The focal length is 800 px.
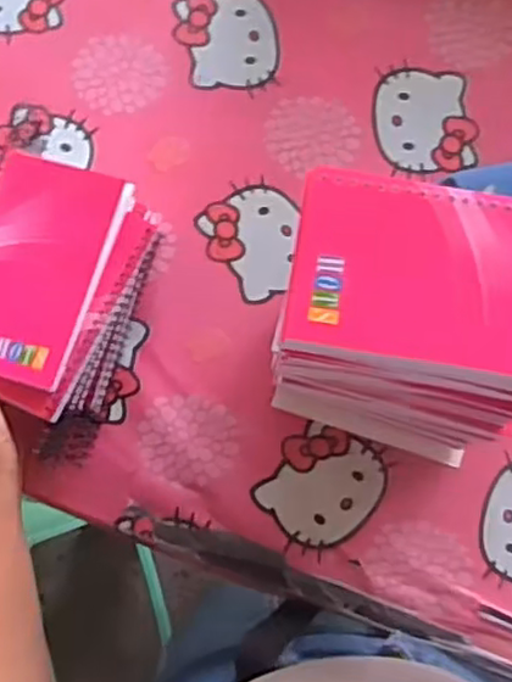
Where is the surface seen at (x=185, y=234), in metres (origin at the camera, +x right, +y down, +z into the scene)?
(-0.049, -0.074, 0.566)

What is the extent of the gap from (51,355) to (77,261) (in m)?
0.058

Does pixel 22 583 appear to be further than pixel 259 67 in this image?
No

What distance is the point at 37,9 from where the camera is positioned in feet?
2.007

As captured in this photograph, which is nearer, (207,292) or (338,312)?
(338,312)

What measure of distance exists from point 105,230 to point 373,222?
191 millimetres

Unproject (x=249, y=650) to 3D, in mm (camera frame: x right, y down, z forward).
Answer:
(-4, 184, 464)

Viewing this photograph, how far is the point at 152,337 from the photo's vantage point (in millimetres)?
549

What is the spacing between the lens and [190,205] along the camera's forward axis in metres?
0.570

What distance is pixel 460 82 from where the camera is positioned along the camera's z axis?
58.5cm

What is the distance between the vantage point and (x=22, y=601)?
45.4 cm

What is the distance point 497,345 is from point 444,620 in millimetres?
237

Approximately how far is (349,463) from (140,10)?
1.205 ft

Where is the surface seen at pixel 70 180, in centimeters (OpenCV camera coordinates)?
(-11.0, -9.4, 48.3)

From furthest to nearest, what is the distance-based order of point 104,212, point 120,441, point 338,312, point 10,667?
point 120,441 > point 104,212 > point 10,667 > point 338,312

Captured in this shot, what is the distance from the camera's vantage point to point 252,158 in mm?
577

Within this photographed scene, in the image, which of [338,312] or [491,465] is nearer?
[338,312]

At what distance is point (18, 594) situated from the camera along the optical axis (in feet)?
1.485

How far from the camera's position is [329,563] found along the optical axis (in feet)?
1.668

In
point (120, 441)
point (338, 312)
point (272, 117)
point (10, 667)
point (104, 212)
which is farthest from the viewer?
point (272, 117)

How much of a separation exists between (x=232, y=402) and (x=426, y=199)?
231 millimetres

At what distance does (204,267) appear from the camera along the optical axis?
55.9 centimetres

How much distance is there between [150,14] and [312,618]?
450 mm
